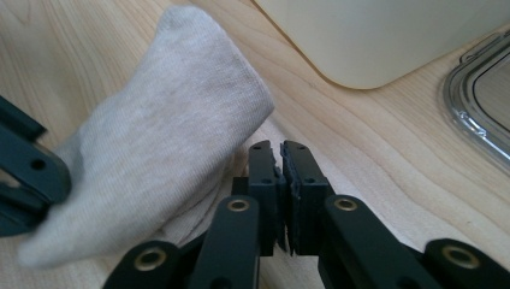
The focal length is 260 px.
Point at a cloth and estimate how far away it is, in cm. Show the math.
Pixel: (153, 161)
Endpoints: (74, 261), (238, 53)
Apparent span = sqrt((238 - 74)^2 + (261 - 53)^2) = 265 px
Physical span ≈ 7.9 cm
Distance = focal length * physical span / apparent span = 260 * 7.9 / 265 = 7.8 cm
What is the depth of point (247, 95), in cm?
8.5
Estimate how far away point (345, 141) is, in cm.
12.4
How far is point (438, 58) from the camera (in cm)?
15.2
